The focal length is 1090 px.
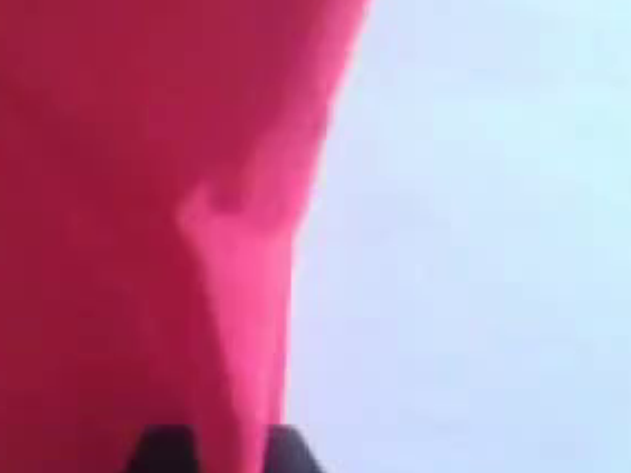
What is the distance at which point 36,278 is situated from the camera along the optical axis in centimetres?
17.8

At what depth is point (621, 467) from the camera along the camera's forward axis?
0.226 metres

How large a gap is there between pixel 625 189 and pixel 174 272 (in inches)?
3.43

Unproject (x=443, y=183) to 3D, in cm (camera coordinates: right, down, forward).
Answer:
(2.3, -1.0, 20.1)

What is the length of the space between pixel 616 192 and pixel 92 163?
0.099m

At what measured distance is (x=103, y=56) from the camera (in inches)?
6.86

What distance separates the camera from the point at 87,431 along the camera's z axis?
0.185 m

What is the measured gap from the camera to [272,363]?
200mm

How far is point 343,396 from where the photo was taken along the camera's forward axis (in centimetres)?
20.8

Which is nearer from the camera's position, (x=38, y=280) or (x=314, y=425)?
(x=38, y=280)

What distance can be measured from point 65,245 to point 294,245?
4.2 centimetres

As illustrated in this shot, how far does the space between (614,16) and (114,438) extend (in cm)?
11.6

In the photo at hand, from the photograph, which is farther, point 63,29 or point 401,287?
point 401,287

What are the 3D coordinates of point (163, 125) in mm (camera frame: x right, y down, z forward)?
(-25, -19, 180)

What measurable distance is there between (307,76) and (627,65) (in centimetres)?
6.0

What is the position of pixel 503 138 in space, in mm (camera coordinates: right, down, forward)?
(34, -18, 203)

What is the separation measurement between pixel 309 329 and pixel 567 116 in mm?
61

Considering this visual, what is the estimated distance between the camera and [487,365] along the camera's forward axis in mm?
213

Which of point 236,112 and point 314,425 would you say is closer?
point 236,112

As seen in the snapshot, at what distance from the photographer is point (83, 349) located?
18.3 centimetres

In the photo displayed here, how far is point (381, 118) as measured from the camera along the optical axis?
195 millimetres
